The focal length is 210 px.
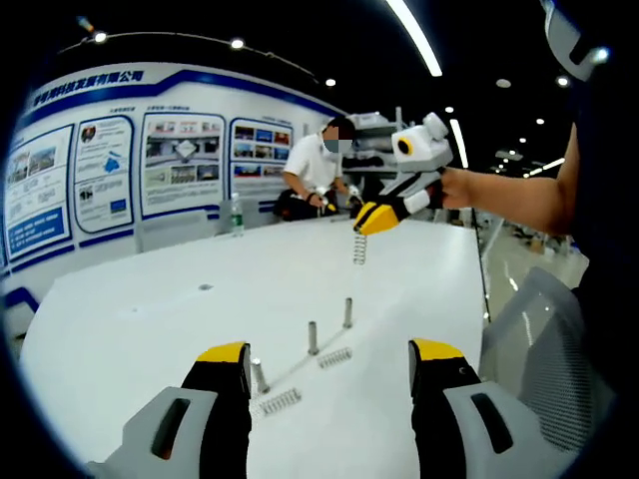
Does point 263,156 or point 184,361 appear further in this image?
point 263,156

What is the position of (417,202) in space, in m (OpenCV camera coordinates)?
(0.116, -0.054, 0.242)

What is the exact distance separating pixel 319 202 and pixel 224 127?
1.601 meters

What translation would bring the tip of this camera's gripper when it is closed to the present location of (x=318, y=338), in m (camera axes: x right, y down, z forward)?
(-0.015, 0.099, 0.216)

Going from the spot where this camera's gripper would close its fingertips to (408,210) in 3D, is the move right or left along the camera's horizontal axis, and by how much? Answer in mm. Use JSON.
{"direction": "right", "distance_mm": 102}

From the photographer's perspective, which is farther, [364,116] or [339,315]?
[364,116]

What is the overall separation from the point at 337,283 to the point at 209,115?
2.342 m

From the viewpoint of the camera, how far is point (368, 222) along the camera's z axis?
0.838 ft

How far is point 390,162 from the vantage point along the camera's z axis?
2.651 metres

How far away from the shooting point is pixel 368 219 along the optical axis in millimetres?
258

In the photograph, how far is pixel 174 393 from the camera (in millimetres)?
49

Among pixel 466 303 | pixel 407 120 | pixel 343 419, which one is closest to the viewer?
pixel 343 419

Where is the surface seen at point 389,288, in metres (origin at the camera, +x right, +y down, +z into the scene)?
(0.165, 0.110, 0.510)

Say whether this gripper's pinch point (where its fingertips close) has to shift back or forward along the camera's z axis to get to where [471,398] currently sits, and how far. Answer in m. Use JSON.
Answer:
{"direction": "back", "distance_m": 0.070}

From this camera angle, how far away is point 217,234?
2.204 meters

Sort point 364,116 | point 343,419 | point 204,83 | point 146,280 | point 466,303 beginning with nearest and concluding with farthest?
point 343,419, point 466,303, point 146,280, point 204,83, point 364,116

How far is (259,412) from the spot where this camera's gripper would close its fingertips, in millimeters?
175

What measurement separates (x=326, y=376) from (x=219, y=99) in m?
2.672

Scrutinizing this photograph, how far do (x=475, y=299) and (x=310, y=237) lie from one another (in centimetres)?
79.6

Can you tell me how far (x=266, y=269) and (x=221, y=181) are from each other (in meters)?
1.959

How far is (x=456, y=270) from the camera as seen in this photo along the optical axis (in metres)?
0.607

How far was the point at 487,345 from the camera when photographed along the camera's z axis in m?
0.274

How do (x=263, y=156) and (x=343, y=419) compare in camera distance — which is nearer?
(x=343, y=419)

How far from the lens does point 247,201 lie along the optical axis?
2190mm

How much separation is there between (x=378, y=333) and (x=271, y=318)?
0.665ft

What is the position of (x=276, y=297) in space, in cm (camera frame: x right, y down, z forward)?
(-11.0, 12.0, 46.3)

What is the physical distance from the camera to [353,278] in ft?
1.879
